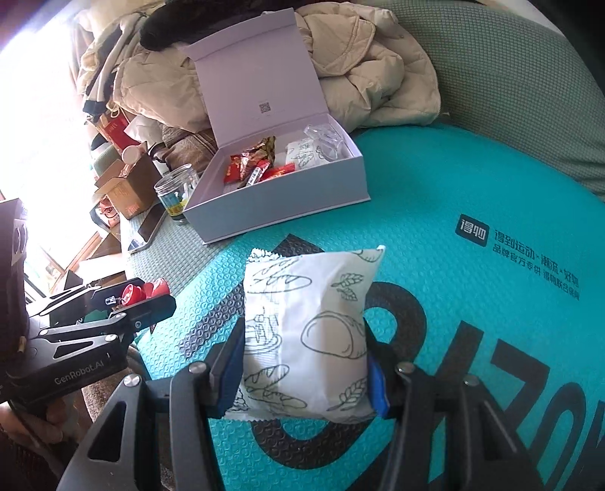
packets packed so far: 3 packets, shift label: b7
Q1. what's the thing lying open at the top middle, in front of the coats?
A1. it's a pale grey-lilac box with its lid flipped up.

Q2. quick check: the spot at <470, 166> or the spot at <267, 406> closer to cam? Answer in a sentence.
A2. Weighing the spot at <470, 166> against the spot at <267, 406> for camera distance, the nearer is the spot at <267, 406>.

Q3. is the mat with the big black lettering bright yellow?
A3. no, the mat is teal.

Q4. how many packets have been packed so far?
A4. 3 packets have been packed so far.

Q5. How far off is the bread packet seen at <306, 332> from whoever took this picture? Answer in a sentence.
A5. The estimated depth of the bread packet seen at <306, 332> from the camera is 7.9 cm.

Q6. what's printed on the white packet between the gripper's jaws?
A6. line drawings of bread and leaves

